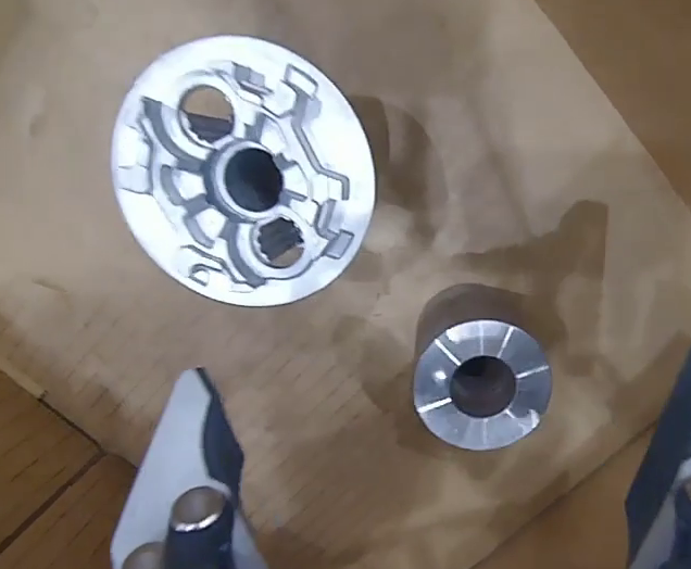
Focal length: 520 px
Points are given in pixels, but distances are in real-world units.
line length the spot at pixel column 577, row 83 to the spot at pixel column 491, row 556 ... 20 centimeters
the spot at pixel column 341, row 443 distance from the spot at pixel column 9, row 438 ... 12 centimeters
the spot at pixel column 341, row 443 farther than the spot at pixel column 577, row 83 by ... 5 centimeters
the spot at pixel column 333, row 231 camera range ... 14 centimeters
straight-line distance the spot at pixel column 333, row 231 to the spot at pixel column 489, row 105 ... 8 centimeters
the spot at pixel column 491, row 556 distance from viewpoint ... 22 centimeters
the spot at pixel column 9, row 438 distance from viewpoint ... 22 centimeters
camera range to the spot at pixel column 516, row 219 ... 19 centimeters
